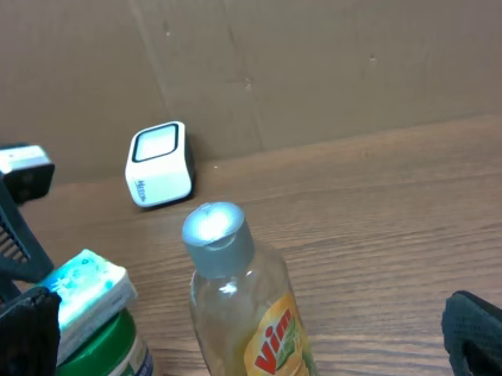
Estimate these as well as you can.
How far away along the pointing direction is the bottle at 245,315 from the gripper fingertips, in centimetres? 6.7 cm.
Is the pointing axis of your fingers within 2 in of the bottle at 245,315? No.
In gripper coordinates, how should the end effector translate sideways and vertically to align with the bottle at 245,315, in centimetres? 0.7 cm left; 7.1 cm down.
